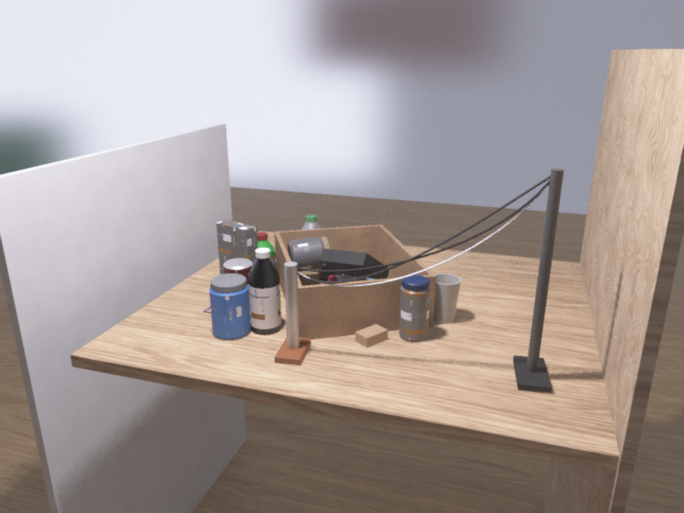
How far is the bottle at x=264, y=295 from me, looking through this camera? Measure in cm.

121

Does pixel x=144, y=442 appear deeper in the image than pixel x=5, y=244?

yes

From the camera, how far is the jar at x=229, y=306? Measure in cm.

119

